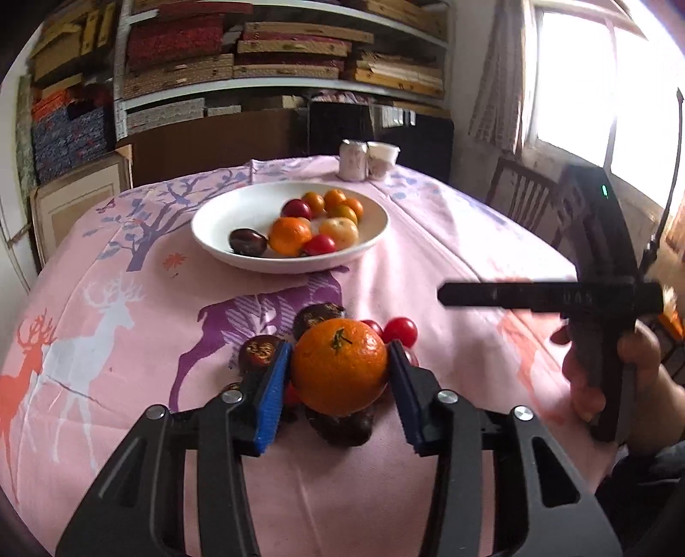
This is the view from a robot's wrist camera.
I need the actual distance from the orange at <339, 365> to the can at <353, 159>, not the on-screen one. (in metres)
~0.531 metres.
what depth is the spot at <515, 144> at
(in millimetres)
~1050 millimetres.
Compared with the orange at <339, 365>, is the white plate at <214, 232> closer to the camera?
No.
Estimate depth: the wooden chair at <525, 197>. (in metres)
~0.778 metres.
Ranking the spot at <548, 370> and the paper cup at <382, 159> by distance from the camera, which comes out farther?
The paper cup at <382, 159>.
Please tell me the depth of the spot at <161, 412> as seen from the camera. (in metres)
~0.062 metres.
